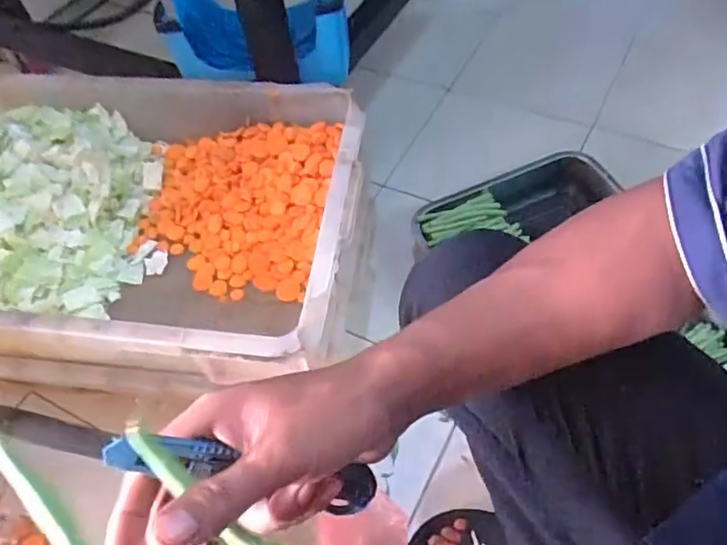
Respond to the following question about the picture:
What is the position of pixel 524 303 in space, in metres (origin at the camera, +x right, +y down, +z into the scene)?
(0.089, 0.017, 0.326)

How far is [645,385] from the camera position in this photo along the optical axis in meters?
0.437

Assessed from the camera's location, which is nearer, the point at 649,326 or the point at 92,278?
the point at 649,326

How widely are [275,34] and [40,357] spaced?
1.876 ft

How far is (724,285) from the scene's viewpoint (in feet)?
1.138

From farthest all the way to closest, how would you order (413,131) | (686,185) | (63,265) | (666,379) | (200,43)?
(413,131)
(200,43)
(63,265)
(666,379)
(686,185)

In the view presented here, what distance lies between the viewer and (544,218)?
1.017 metres

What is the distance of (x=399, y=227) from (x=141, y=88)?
1.747ft

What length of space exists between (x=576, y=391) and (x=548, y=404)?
0.076 feet

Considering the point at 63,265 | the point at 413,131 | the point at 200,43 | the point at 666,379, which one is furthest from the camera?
the point at 413,131

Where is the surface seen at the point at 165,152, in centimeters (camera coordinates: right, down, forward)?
(-33.1, -20.1, 99.1)

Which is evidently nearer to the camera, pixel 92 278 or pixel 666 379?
pixel 666 379

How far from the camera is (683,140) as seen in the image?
1564 millimetres

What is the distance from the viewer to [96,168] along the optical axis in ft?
2.992

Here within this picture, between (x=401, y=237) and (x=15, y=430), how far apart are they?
97.5cm

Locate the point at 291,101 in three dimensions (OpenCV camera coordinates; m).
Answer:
(-0.111, -0.267, 0.921)

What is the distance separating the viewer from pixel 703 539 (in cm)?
40.2

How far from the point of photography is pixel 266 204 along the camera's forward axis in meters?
0.872

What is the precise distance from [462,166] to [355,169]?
0.674 meters

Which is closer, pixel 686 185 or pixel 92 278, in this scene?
pixel 686 185

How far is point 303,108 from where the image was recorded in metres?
0.934

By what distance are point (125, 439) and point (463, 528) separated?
55.7 cm

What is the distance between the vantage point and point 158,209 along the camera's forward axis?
93.2 centimetres
